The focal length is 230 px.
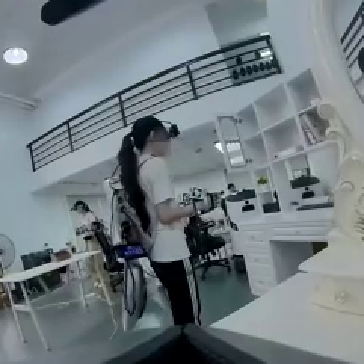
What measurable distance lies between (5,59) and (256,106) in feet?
16.721

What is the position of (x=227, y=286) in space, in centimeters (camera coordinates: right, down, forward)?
(54.4, 123.0, 249.8)

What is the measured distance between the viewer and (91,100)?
472.7cm

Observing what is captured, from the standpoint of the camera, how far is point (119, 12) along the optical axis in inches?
156.36

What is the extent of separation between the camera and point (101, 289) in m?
2.996

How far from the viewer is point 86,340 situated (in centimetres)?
175.4

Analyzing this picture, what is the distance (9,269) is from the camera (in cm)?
383.0

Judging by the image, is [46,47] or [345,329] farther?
[46,47]

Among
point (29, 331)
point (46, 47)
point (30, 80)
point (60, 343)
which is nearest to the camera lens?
point (60, 343)

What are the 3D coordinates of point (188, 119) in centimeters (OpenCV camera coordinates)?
(10.3, -107.1, 391.8)

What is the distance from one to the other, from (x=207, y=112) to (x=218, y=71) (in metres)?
0.796

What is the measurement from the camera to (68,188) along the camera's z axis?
18.817 feet

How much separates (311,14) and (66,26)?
5125mm

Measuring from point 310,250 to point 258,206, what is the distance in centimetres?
69.6

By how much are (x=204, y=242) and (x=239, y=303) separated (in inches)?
49.68

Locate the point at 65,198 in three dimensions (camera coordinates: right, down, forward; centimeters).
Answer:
(-325.2, 41.1, 597.4)

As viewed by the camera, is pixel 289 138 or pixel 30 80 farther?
pixel 30 80

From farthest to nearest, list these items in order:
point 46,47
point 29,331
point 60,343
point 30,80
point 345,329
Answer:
point 30,80 > point 46,47 > point 29,331 > point 60,343 > point 345,329

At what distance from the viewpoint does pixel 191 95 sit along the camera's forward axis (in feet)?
13.242

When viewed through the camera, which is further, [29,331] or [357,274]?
[29,331]

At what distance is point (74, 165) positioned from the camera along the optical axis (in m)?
4.771

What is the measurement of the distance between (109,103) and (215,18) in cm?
273.8

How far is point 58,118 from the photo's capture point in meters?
5.043
